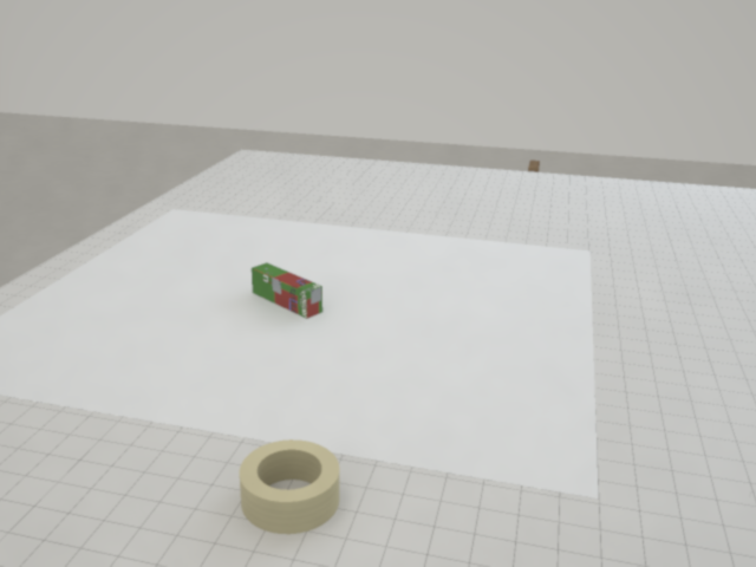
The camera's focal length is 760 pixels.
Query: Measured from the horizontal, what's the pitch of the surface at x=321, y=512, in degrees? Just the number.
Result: 90
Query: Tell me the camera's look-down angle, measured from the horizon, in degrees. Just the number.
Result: 23
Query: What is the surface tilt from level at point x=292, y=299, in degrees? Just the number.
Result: 90
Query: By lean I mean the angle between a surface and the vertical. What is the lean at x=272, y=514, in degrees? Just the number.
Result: 0
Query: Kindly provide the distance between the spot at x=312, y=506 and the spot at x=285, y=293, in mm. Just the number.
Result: 245
